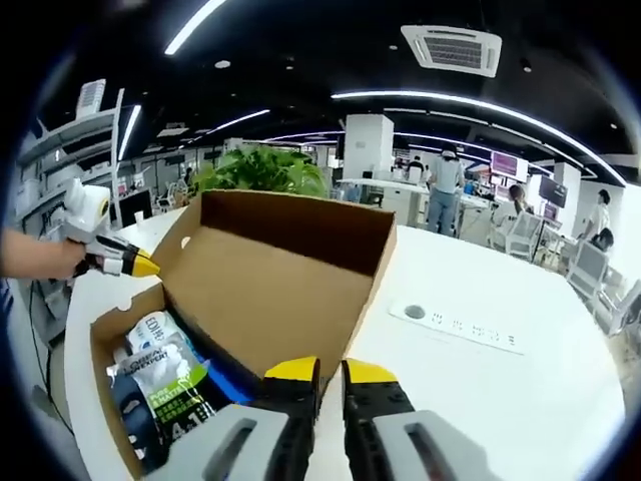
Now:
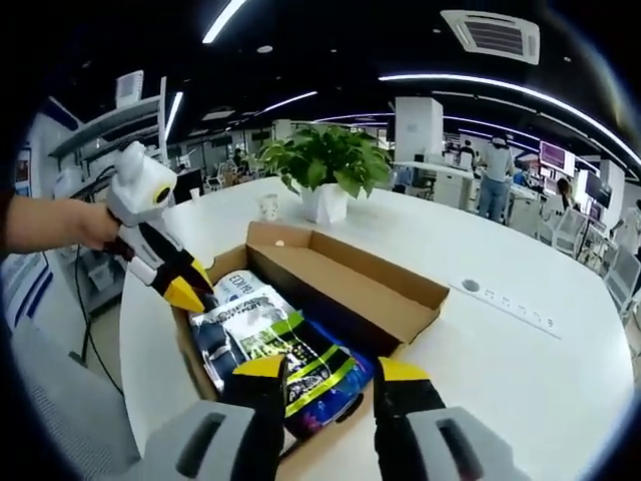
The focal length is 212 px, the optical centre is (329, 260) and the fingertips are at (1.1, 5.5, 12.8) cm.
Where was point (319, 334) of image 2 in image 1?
[219, 391]
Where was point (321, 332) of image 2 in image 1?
[221, 388]
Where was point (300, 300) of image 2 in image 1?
[209, 348]
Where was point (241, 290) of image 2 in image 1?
[154, 335]
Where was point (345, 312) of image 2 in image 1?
[243, 365]
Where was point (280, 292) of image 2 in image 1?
[192, 338]
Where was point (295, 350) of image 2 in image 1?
[198, 408]
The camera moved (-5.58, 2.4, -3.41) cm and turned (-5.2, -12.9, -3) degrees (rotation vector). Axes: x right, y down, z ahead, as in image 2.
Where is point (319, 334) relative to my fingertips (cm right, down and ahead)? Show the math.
Same point in image 1: (219, 391)
Lens distortion: too large to triangulate
Depth by eye ≈ 20.6 cm
Right of the camera ≈ -1.0 cm
Down from the camera ≈ 7.6 cm
Offset = (right, down, depth) − fingertips = (-1.0, 7.6, 20.6) − (1.1, 5.5, 12.8) = (-2.1, 2.1, 7.8) cm
Between the fingers? no
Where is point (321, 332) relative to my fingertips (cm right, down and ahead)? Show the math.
Same point in image 1: (221, 388)
Lens distortion: too large to triangulate
Depth by eye ≈ 21.8 cm
Right of the camera ≈ -1.0 cm
Down from the camera ≈ 7.7 cm
Offset = (right, down, depth) − fingertips = (-1.0, 7.7, 21.8) − (1.1, 5.5, 12.8) = (-2.1, 2.2, 9.0) cm
Between the fingers? no
